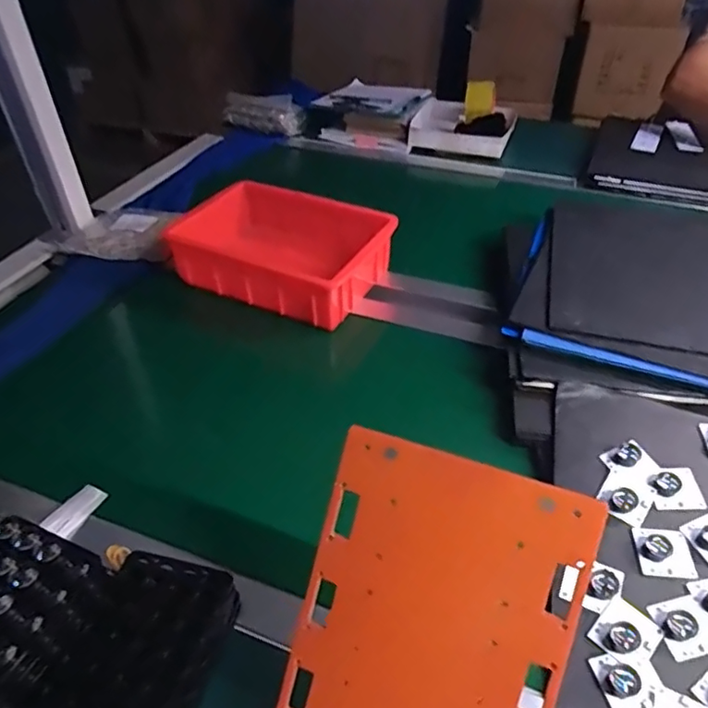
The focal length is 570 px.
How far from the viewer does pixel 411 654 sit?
0.35 metres

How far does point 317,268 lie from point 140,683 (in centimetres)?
60.7

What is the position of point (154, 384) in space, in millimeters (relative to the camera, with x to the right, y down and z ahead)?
(-321, 50, 915)

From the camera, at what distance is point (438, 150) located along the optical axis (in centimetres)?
116.8

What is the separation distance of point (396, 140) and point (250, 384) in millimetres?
621

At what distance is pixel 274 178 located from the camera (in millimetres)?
1219

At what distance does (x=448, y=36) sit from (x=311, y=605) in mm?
2449

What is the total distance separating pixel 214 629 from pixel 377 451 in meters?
0.22

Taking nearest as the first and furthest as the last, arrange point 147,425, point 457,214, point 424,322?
point 424,322 → point 147,425 → point 457,214

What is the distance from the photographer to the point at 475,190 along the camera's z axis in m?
1.19

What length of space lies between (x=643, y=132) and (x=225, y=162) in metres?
0.85

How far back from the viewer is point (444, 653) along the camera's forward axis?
347 millimetres

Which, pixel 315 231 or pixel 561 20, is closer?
pixel 315 231

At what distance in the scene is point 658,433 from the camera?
594 millimetres

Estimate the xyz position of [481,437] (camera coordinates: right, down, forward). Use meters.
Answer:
(0.146, 0.096, 0.647)

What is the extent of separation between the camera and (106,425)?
0.91 m

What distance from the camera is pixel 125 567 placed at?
493 mm

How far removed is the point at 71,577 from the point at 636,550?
483 millimetres

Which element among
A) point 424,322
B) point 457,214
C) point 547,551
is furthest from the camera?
point 457,214

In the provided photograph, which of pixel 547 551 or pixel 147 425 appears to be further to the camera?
pixel 147 425

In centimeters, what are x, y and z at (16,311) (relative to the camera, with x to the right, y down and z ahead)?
(-49.9, -6.2, 84.3)

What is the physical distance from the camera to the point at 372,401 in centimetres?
75.5

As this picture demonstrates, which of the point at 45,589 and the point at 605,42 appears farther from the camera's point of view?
the point at 605,42
